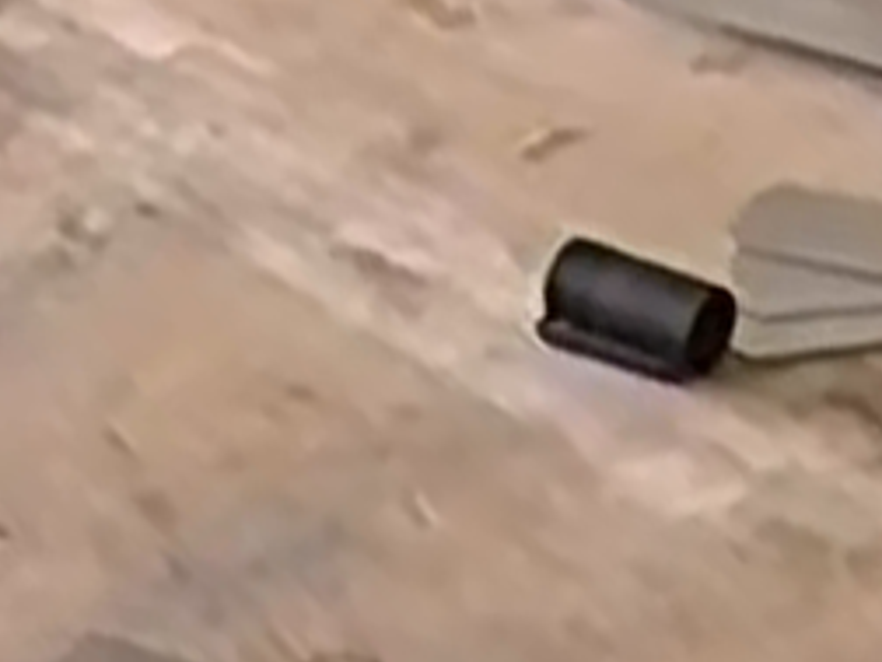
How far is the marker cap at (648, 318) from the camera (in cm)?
52.5
